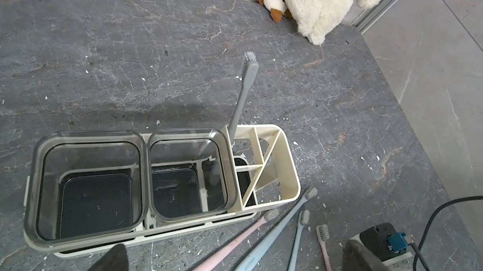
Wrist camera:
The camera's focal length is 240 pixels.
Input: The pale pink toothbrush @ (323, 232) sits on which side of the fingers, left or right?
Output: right
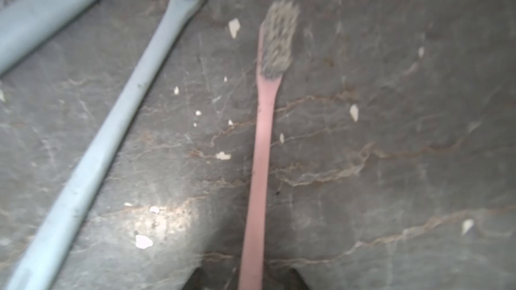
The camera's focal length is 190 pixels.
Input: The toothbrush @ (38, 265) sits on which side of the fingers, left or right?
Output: left
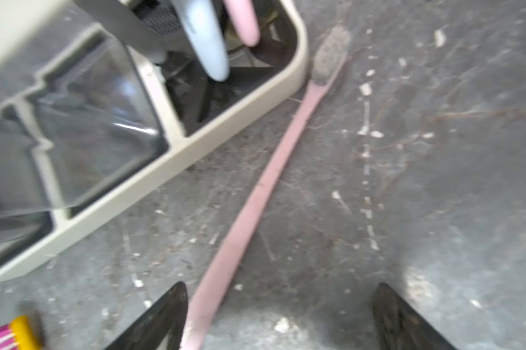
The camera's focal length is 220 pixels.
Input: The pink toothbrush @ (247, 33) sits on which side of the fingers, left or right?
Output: left
